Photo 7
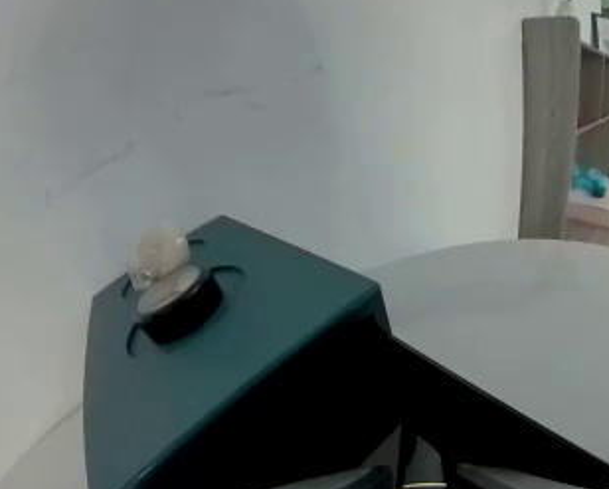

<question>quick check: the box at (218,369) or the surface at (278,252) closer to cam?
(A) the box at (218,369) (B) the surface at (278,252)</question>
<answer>(A) the box at (218,369)</answer>
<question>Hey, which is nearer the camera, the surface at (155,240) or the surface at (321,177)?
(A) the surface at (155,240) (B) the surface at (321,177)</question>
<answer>(A) the surface at (155,240)</answer>
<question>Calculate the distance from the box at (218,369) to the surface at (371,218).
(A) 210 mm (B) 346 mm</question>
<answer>(B) 346 mm</answer>
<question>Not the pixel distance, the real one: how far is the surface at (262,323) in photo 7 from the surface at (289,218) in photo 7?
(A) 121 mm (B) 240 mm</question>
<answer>(B) 240 mm</answer>
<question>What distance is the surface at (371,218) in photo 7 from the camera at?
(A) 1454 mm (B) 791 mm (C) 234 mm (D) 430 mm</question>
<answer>(D) 430 mm</answer>
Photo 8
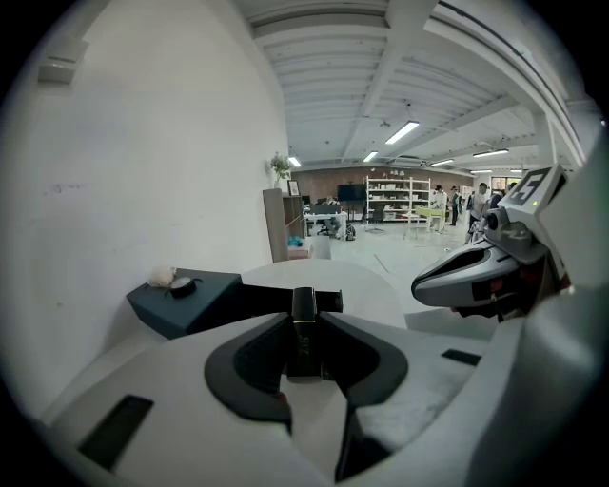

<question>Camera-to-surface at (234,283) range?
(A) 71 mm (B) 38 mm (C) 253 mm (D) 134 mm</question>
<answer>(C) 253 mm</answer>
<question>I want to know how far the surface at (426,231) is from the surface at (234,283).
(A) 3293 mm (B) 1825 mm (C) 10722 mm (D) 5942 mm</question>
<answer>(D) 5942 mm</answer>
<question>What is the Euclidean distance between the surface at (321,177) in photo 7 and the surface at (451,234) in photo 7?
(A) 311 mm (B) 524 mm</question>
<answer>(A) 311 mm</answer>
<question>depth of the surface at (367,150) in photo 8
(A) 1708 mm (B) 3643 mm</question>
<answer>(B) 3643 mm</answer>
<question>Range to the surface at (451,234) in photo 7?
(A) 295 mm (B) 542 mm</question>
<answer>(B) 542 mm</answer>
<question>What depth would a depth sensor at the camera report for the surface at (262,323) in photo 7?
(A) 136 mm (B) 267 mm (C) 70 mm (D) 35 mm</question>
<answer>(A) 136 mm</answer>
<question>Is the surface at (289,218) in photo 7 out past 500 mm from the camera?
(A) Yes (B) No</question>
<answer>(B) No</answer>
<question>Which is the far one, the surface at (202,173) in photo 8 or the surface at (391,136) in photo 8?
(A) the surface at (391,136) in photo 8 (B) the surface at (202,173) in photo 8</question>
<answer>(A) the surface at (391,136) in photo 8</answer>
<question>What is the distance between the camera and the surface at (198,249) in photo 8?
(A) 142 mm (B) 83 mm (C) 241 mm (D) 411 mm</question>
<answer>(D) 411 mm</answer>
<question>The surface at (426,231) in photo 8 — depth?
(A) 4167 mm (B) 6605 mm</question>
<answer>(A) 4167 mm</answer>
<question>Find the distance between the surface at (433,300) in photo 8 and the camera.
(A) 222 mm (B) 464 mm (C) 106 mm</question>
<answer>(C) 106 mm</answer>
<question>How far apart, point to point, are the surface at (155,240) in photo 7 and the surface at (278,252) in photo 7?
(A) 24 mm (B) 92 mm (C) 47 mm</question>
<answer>(B) 92 mm</answer>
